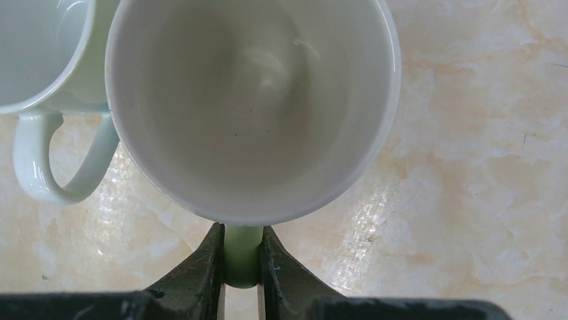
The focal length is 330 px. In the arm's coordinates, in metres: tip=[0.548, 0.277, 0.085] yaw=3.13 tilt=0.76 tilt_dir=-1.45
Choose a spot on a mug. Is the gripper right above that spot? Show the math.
Mug: at (253, 82)
Spot straight below the gripper: (244, 227)
Gap right in the image ≈ 0.005 m
Gap up in the image ≈ 0.061 m
Image right, in the arm's axes = (cos(yaw), sin(yaw)) = (cos(3.13), sin(3.13)) = (-1.000, 0.012)
Image up, in the arm's axes = (-sin(yaw), cos(yaw)) = (-0.012, -1.000)
Move = gap right × image right + gap up × image up = 0.005 × (-1.000, 0.012) + 0.061 × (-0.012, -1.000) = (-0.006, -0.061) m
Target = tip + move = (0.548, 0.277) + (-0.006, -0.061) = (0.542, 0.216) m
Length of the move = √((-0.006)² + (-0.061)²) = 0.061 m
Lined up (within 0.02 m)? 0.061 ≥ 0.02, so no
